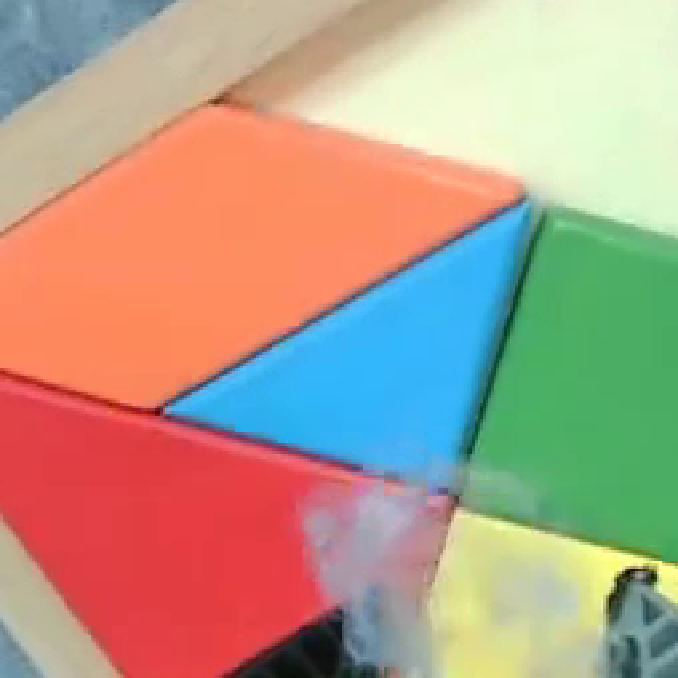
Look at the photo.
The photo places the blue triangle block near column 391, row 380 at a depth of 132 mm.
